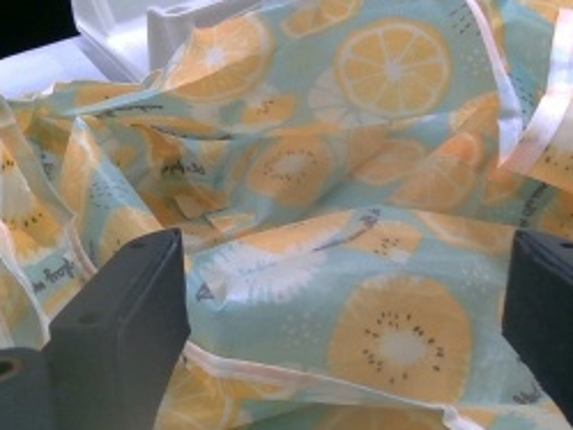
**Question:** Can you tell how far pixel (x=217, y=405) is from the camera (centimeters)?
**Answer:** From the lens, pixel (x=217, y=405) is about 15.4 centimeters away.

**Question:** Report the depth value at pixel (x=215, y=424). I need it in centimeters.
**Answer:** Relative to the camera, pixel (x=215, y=424) sits at a depth of 15.5 centimeters.

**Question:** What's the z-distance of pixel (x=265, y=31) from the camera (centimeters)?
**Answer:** The distance between the lens and pixel (x=265, y=31) is 23.1 centimeters.

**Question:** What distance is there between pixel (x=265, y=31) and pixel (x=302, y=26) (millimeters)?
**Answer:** Measured in 3D, the distance from pixel (x=265, y=31) to pixel (x=302, y=26) is 17 millimeters.

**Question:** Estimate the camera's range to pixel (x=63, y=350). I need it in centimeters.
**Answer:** From where the picture was taken, pixel (x=63, y=350) is about 6.9 centimeters away.

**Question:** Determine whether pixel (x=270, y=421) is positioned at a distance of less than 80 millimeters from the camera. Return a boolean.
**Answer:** false

